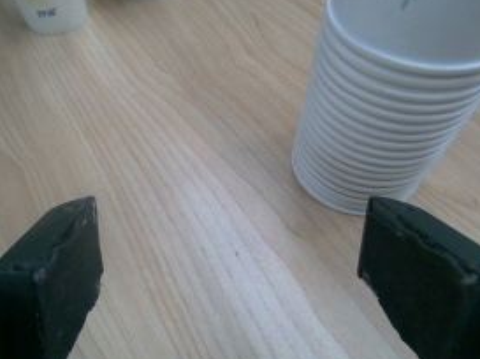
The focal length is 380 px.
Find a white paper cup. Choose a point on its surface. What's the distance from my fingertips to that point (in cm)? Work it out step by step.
Where the fingertips would meet: at (229, 222), depth ~ 11.2 cm
White paper cup: at (53, 11), depth ~ 30.8 cm
Forward = object depth - fingertip depth = 30.8 - 11.2 = 19.6 cm
Right of the fingertips ~ -12.7 cm
Down from the fingertips ~ -16.0 cm
Straight-line distance = sqrt(forward**2 + right**2 + down**2) = sqrt(19.6**2 + (-12.7)**2 + (-16.0)**2) = 28.3 cm
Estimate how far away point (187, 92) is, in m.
0.27
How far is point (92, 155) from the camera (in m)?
0.24
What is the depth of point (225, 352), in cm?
17.1
